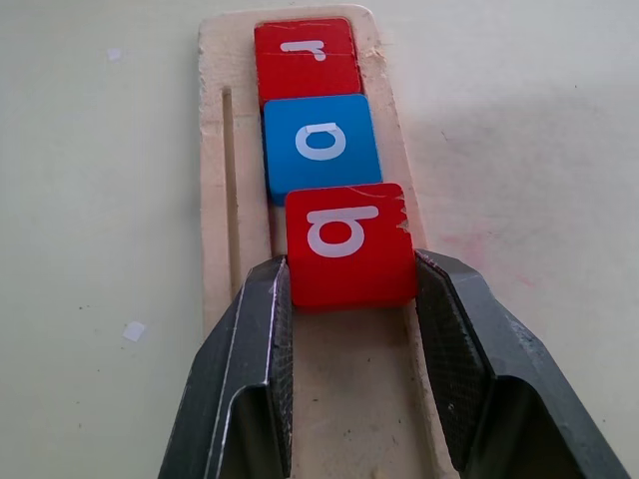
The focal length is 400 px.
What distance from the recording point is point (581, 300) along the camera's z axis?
0.105 metres

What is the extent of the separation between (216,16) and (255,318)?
0.117 m

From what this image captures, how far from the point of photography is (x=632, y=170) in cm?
12.0

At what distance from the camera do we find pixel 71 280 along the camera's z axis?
0.354ft

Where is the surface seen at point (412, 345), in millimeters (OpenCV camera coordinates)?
(25, 27, 99)

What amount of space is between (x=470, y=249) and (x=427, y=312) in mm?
36

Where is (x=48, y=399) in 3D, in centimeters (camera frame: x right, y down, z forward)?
(-6.6, 4.0, 9.7)

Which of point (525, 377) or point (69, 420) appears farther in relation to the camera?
point (69, 420)

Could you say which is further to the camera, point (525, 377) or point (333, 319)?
point (333, 319)

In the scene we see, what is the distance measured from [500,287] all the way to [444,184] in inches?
1.37

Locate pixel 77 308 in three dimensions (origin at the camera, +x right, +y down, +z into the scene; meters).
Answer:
(-0.064, 0.019, 0.105)

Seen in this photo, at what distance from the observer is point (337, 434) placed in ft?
0.298

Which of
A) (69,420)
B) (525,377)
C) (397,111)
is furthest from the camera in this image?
(397,111)

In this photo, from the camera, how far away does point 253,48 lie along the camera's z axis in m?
0.131

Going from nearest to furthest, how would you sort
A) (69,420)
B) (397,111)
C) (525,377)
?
1. (525,377)
2. (69,420)
3. (397,111)

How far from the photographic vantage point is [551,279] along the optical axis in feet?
0.353

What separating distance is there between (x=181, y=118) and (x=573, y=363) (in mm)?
132

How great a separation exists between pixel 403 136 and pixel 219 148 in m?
0.058

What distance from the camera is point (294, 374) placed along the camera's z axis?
0.096 m

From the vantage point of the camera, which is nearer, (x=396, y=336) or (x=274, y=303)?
(x=274, y=303)

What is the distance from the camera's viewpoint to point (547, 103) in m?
0.131

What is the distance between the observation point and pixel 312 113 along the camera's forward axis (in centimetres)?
11.7
